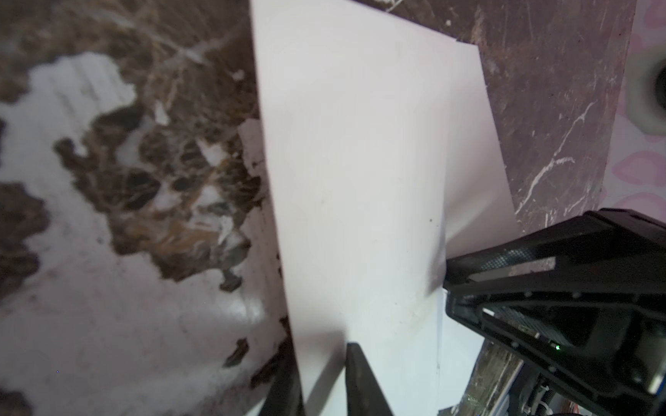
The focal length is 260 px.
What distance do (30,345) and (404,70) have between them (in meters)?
0.131

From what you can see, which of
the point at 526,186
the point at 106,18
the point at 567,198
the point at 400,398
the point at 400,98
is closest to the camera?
the point at 106,18

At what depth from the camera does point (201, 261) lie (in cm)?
7.0

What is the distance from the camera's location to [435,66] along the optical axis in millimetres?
116

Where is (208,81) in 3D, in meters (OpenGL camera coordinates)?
(-0.031, 0.030, -0.064)

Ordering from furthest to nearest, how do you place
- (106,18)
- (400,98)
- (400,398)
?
1. (400,398)
2. (400,98)
3. (106,18)

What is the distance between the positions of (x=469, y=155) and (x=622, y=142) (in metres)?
0.542

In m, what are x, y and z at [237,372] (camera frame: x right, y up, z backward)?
(-0.031, -0.050, -0.082)

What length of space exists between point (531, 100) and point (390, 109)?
0.527ft

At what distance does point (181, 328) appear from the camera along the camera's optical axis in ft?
0.226

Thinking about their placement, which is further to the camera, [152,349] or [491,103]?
[491,103]

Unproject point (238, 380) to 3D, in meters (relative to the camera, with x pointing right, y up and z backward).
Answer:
(-0.031, -0.053, -0.083)

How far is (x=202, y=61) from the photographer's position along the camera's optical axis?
0.062m

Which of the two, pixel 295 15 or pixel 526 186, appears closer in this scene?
pixel 295 15

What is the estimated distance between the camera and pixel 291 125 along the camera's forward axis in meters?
0.077

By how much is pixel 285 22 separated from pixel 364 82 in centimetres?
3.1

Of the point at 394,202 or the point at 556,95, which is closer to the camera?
the point at 394,202

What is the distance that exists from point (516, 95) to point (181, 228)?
0.691ft

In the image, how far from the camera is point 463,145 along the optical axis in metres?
0.141

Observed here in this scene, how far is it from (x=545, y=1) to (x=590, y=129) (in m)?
0.233

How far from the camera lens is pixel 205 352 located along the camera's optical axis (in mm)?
74

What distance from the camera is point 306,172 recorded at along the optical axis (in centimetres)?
8.3

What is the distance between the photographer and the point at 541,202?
0.255 m
